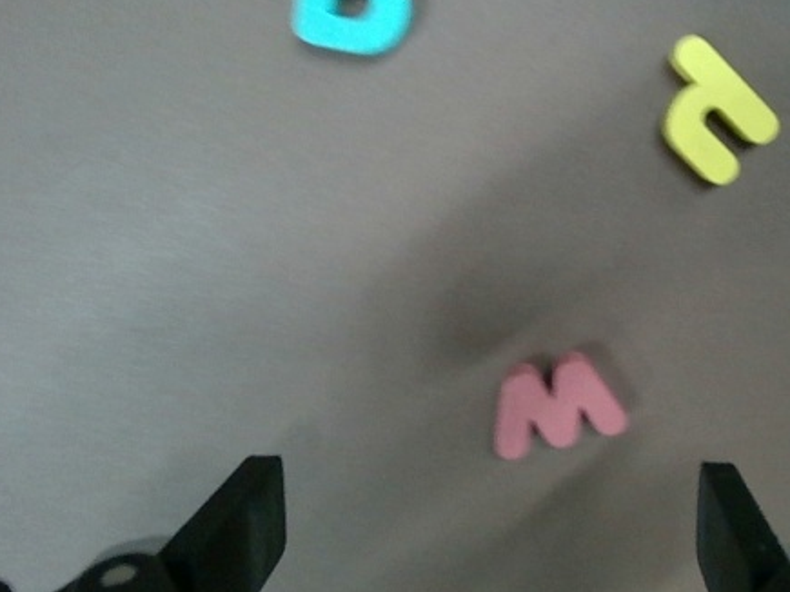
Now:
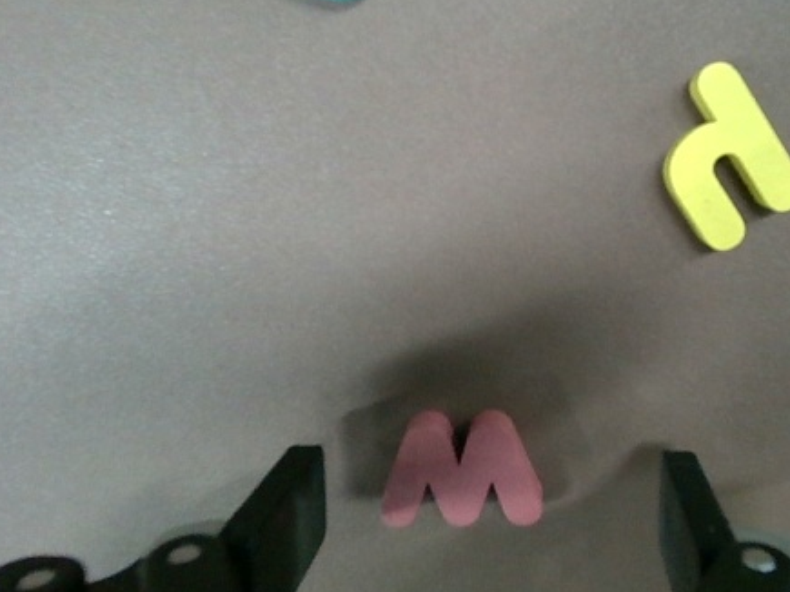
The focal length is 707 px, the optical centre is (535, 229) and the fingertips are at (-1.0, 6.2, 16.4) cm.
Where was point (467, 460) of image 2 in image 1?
[557, 394]
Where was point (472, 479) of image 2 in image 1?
[564, 408]
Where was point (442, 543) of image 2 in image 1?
[552, 464]
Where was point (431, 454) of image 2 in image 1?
[527, 396]
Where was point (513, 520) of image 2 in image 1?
[605, 432]
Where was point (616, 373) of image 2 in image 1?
[659, 298]
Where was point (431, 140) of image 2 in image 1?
[471, 147]
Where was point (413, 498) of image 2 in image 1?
[519, 434]
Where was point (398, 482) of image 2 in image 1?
[505, 423]
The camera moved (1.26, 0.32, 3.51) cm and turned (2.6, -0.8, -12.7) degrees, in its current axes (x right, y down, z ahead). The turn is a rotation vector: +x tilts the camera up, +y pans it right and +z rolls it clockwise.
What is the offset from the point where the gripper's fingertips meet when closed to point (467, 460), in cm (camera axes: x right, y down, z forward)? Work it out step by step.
Match in image 1: (557, 394)
Lens distortion: small
Without the rotation = (557, 394) rotated by (-2.6, 0.8, 12.7) degrees = (526, 430)
Disparity in x = 526 − 467 = 59 px
Pixels from centre = 526 − 535 = -9 px
Depth = (focal length × move right − pixels from centre × move ahead) / disparity = (707 × 1.26 − (-9) × 3.51) / 59 = (890.82 − (-31.59)) / 59 = 922.41 / 59 = 15.6 cm
Right of the camera = (x − centre x) × depth / focal length = (467 − 535) × 15.6 / 707 = -1.5 cm
Down from the camera = (y − centre y) × depth / focal length = (460 − 229) × 15.6 / 707 = 5.1 cm
From the fingertips = (right, down, depth) − fingertips = (-1.5, 5.1, 15.6) − (-1.0, 6.2, 16.4) = (-0.5, -1.1, -0.8) cm
Is that point where the fingertips would close? maybe
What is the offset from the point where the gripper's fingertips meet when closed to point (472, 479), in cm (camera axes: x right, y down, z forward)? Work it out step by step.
Match in image 1: (564, 408)
Lens distortion: small
Without the rotation = (564, 408) rotated by (-2.6, 0.8, 12.7) degrees = (530, 445)
Disparity in x = 530 − 472 = 58 px
Pixels from centre = 530 − 535 = -5 px
Depth = (focal length × move right − pixels from centre × move ahead) / disparity = (707 × 1.26 − (-5) × 3.51) / 58 = (890.82 − (-17.55)) / 58 = 908.37 / 58 = 15.7 cm
Right of the camera = (x − centre x) × depth / focal length = (472 − 535) × 15.7 / 707 = -1.4 cm
Down from the camera = (y − centre y) × depth / focal length = (479 − 229) × 15.7 / 707 = 5.6 cm
From the fingertips = (right, down, depth) − fingertips = (-1.4, 5.6, 15.7) − (-1.0, 6.2, 16.4) = (-0.4, -0.6, -0.7) cm
Is that point where the fingertips would close? yes
